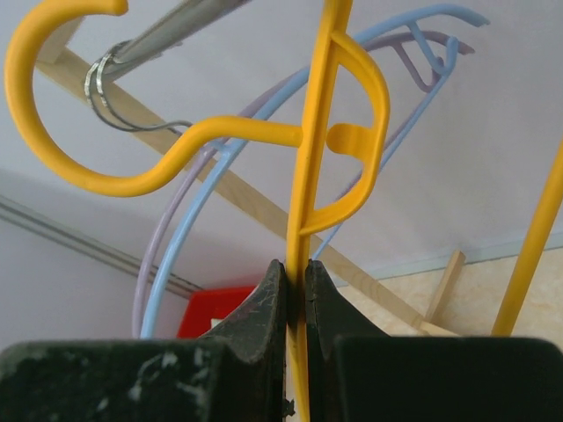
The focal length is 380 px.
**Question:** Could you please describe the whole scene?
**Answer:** A black gripper is in front of a yellow plastic hanger, with light blue and lavender hanger-like shapes behind it. A metal rod and a wooden beam run through the upper part of the view. The background has a pale wall, and part of a red object shows lower down.

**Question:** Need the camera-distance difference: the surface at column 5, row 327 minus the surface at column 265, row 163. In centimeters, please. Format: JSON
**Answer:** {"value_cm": 19.1}

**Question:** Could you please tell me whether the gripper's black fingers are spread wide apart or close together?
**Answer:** Close together

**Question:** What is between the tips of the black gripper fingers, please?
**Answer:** Part of a yellow plastic hanger

